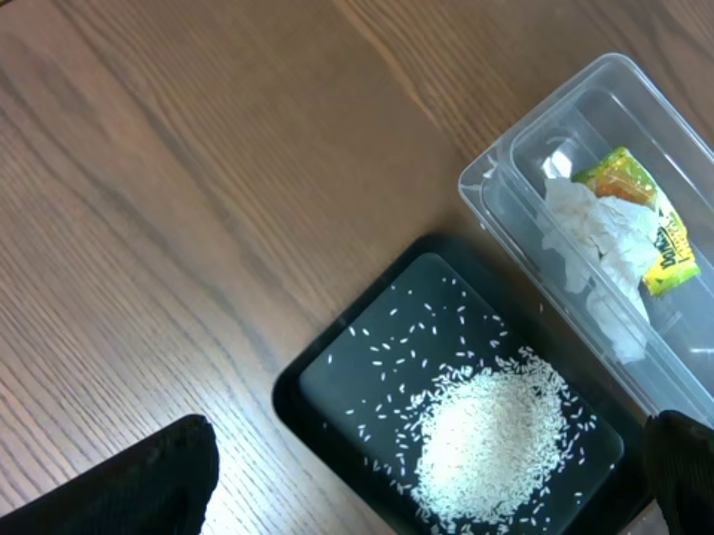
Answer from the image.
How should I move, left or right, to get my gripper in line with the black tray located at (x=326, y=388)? Going by the photo, left.
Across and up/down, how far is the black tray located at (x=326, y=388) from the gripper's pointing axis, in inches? It's 3.2 in left and 7.3 in down in the gripper's frame.
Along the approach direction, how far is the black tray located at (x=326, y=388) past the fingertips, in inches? About 9.3 in along the axis.
